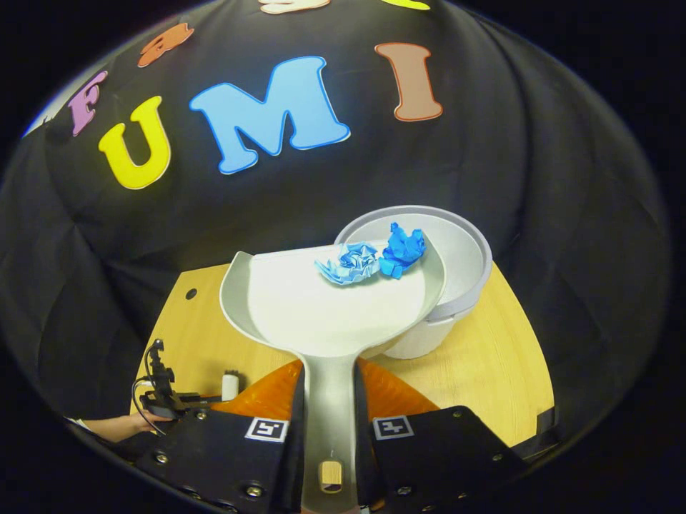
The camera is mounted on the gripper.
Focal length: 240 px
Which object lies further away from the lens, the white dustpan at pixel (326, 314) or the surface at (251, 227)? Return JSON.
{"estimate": "surface at (251, 227)"}
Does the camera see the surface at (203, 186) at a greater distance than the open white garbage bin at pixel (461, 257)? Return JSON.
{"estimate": true}
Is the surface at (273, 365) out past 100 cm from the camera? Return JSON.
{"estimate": false}
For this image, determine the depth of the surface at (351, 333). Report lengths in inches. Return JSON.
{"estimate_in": 6.7}
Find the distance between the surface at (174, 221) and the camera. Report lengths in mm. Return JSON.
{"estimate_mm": 541}
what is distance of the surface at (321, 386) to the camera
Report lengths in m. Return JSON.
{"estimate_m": 0.106}
